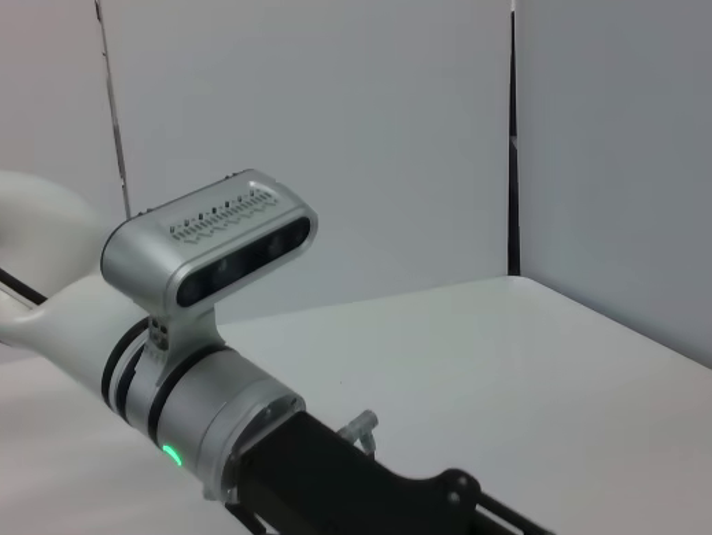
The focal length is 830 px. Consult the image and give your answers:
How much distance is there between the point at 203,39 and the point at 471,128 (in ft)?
0.959

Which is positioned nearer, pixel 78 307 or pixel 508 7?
pixel 78 307

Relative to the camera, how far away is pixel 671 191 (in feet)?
2.308

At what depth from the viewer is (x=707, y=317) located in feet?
2.271

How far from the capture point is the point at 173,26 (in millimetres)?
733

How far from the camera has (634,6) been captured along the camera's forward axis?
703 millimetres

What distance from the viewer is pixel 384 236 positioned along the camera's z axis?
874 millimetres

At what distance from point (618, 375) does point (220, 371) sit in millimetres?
410

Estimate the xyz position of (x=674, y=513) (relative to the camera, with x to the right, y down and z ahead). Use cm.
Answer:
(18.8, 14.5, 50.0)

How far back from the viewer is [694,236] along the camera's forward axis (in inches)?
27.11

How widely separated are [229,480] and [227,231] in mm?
108

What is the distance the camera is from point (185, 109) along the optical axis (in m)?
0.759

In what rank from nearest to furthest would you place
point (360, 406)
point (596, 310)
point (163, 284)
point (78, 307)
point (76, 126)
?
point (163, 284) → point (78, 307) → point (360, 406) → point (76, 126) → point (596, 310)

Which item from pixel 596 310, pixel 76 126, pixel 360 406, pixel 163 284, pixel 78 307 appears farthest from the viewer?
pixel 596 310

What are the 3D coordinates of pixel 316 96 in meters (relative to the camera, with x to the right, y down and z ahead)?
(-0.038, -0.165, 0.800)

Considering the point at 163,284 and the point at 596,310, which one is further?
the point at 596,310

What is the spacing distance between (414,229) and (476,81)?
0.166 m

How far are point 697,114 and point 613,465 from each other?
0.290 meters

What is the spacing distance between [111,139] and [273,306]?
23.3 centimetres

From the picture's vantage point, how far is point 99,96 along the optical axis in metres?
0.729

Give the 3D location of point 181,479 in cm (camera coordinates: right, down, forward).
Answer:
(-11.6, 14.1, 55.9)

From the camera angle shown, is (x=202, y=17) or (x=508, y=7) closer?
(x=202, y=17)

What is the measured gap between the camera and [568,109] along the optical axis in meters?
0.818
